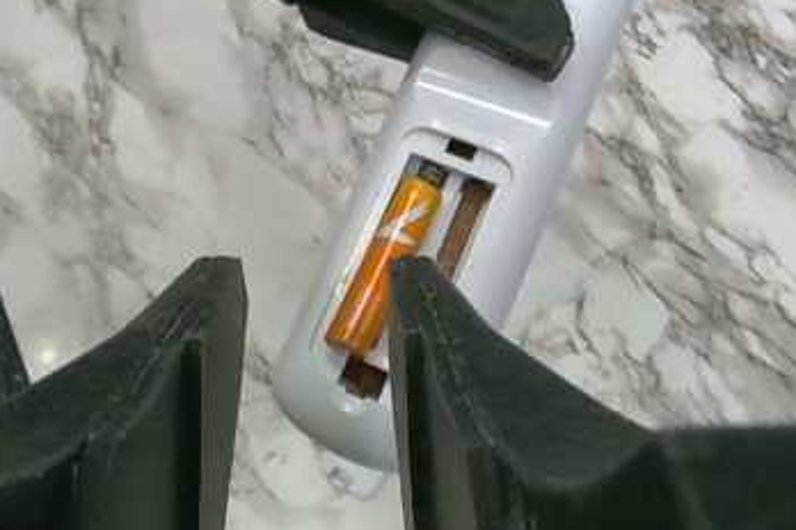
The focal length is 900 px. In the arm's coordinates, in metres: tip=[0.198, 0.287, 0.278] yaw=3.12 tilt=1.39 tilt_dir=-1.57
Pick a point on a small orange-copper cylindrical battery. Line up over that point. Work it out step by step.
Small orange-copper cylindrical battery: pixel (357, 325)
Going straight down, the gripper lands at: (343, 373)
Gap right in the image ≈ 0.004 m
Gap up in the image ≈ 0.008 m
Image right, in the arm's axes = (cos(yaw), sin(yaw)) = (cos(3.12), sin(3.12)) = (-1.000, 0.022)
Image up, in the arm's axes = (-sin(yaw), cos(yaw)) = (-0.022, -1.000)
Move = gap right × image right + gap up × image up = 0.004 × (-1.000, 0.022) + 0.008 × (-0.022, -1.000) = (-0.004, -0.008) m
New position = tip + move = (0.198, 0.287) + (-0.004, -0.008) = (0.194, 0.279) m
Length of the move = √((-0.004)² + (-0.008)²) = 0.009 m
Lined up before moving (within 0.02 m)? 0.009 < 0.02, so yes
